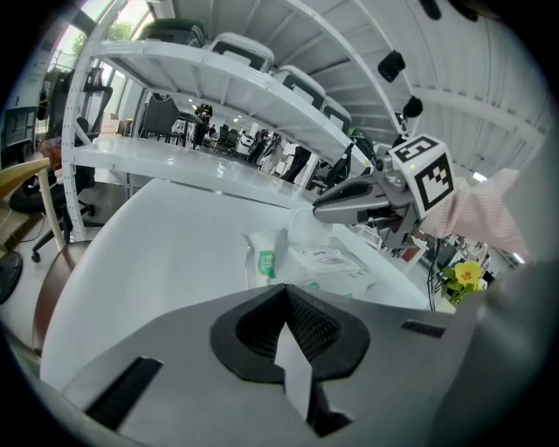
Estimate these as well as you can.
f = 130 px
What is the distance between the lid @ (x=308, y=231) and the point at (x=347, y=133), measured point to point?
35.3 inches

The lid @ (x=308, y=231) is how far from the camera?
7.6 inches

Give me the range from the camera to the point at (x=175, y=146).
26.5 inches

In this picture, how far from the camera is the point at (x=357, y=209)?
6.1 inches

Say the depth of the point at (x=347, y=133).
28.6 inches

